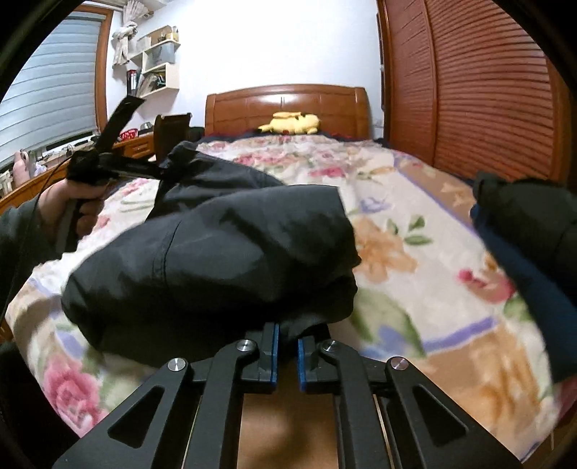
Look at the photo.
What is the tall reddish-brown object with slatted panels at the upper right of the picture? It looks like a wooden wardrobe with slatted doors.
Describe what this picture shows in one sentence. A dark piece of cloth is held up over a bed with a flowered cover, with black gripper jaws in the foreground and a person's hand holding a black device on the left.
I'm trying to figure out how much farther back point (344, 131) is than point (436, 283). Any idea? I'd say 1381 mm.
Say which is nearer to the lens: the wooden headboard @ (289, 105) or the jacket @ (224, 245). The jacket is the nearer one.
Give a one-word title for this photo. Bedroom
